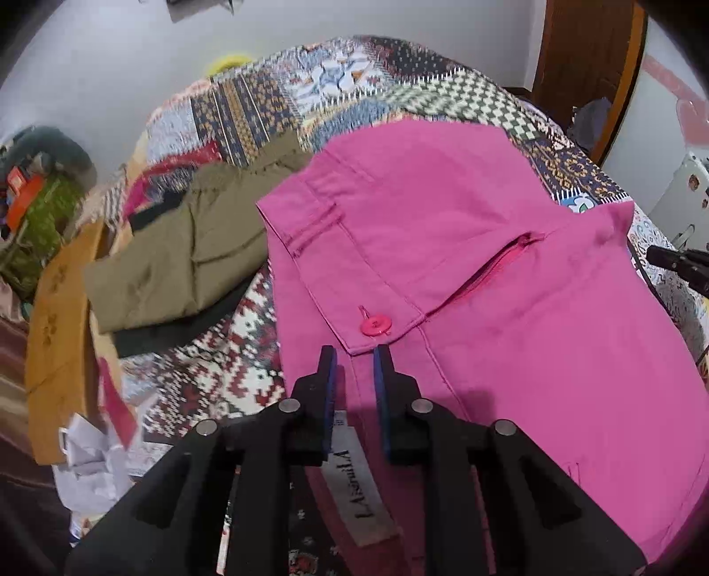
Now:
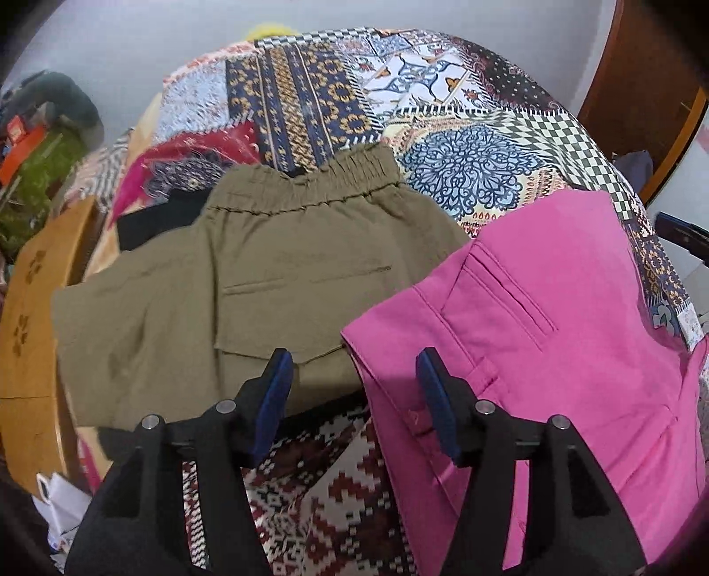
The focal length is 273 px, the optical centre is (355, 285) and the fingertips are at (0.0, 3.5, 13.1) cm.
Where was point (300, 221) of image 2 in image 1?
[240, 186]
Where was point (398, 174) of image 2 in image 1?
[295, 145]
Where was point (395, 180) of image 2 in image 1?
[293, 149]
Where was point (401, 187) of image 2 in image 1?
[296, 151]
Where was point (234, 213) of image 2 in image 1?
[203, 192]
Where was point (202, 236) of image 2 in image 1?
[185, 209]
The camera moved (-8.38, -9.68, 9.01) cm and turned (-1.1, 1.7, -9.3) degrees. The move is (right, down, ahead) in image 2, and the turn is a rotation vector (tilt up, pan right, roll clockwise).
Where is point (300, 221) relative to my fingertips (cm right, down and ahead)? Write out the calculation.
In image 1: (240, 186)
Lens distortion: too large to triangulate
Depth by eye ≈ 18.9 cm
Right of the camera ≈ -4.0 cm
Down from the camera ≈ -4.6 cm
Offset = (right, down, depth) − fingertips = (-4.0, -4.6, 18.9) − (0.0, 3.5, 13.1) = (-4.0, -8.1, 5.8) cm
Between the fingers? no
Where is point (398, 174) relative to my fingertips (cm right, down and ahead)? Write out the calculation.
In image 1: (295, 145)
Lens distortion: too large to triangulate
Depth by eye ≈ 19.5 cm
Right of the camera ≈ 3.3 cm
Down from the camera ≈ -8.5 cm
Offset = (right, down, depth) − fingertips = (3.3, -8.5, 19.5) − (0.0, 3.5, 13.1) = (3.3, -12.0, 6.4) cm
Between the fingers? no
